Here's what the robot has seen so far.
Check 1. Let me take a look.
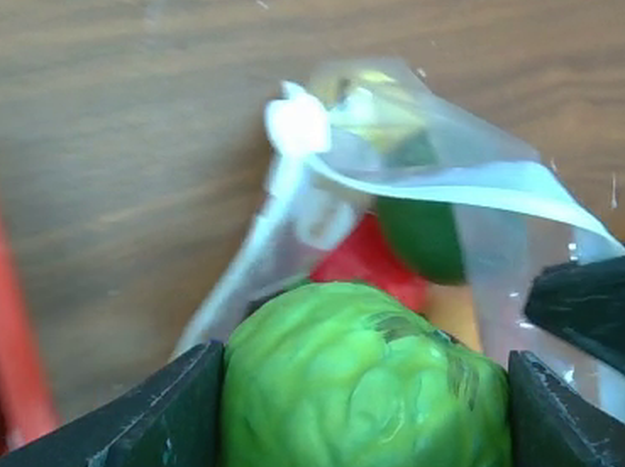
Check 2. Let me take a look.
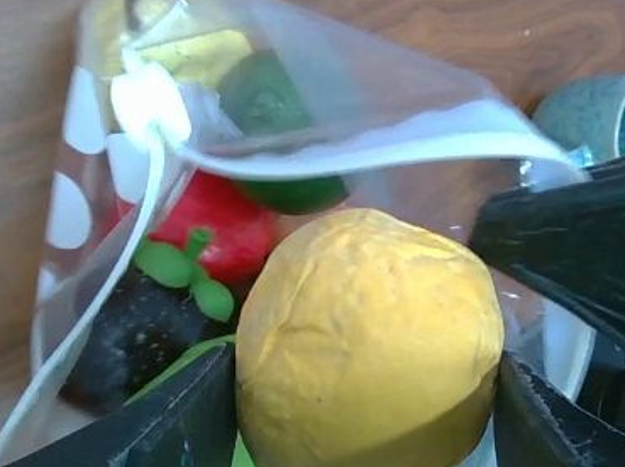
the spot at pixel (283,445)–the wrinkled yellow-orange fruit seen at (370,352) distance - 2.4cm.
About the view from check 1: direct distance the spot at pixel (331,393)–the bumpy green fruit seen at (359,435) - 0.9cm.
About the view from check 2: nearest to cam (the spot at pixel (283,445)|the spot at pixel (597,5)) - The spot at pixel (283,445).
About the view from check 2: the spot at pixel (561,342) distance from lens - 15.9cm.
